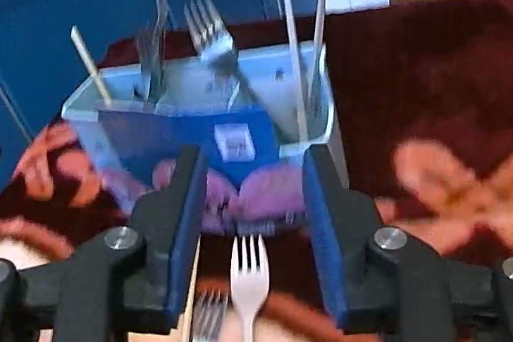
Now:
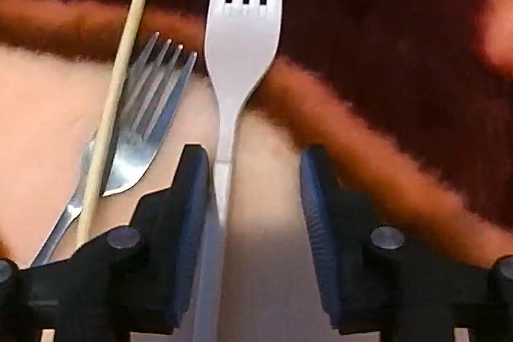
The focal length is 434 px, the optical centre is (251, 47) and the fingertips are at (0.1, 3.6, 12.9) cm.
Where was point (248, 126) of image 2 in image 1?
[259, 325]
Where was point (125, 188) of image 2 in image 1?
out of view
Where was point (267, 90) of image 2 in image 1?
[267, 308]
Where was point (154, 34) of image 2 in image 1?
[204, 291]
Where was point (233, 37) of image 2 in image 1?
[245, 287]
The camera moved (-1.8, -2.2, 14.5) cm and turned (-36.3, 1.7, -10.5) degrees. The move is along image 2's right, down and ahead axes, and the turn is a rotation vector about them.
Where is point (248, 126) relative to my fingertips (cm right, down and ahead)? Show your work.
Same point in image 1: (259, 325)
Lens distortion: too large to triangulate
Estimated depth ≈ 13.3 cm
Right of the camera = (x - centre x) * depth / focal length = (248 - 251) * 13.3 / 434 = -0.1 cm
Down from the camera = (y - centre y) * depth / focal length = (126 - 47) * 13.3 / 434 = 2.4 cm
From the fingertips = (right, down, depth) - fingertips = (-0.1, 2.4, 13.3) - (0.1, 3.6, 12.9) = (-0.2, -1.2, 0.4) cm
Between the fingers? maybe
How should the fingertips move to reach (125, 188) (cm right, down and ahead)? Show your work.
Same point in image 1: out of view, so can't triangulate
Estimated depth ≈ 12.9 cm
Right of the camera ≈ -4.0 cm
Down from the camera ≈ 4.5 cm
From the fingertips = (right, down, depth) - fingertips = (-4.0, 4.5, 12.9) - (0.1, 3.6, 12.9) = (-4.1, 0.9, 0.0) cm
Between the fingers? maybe
